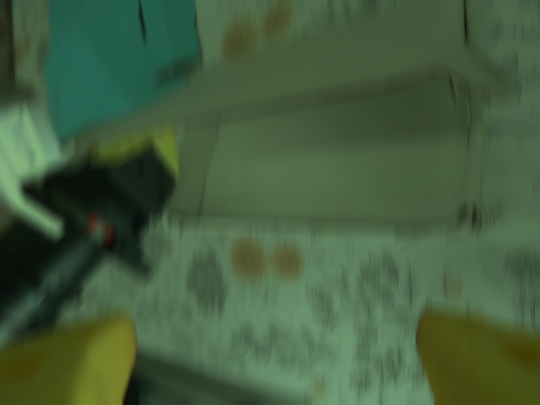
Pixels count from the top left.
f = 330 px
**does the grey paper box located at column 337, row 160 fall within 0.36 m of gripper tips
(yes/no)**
yes

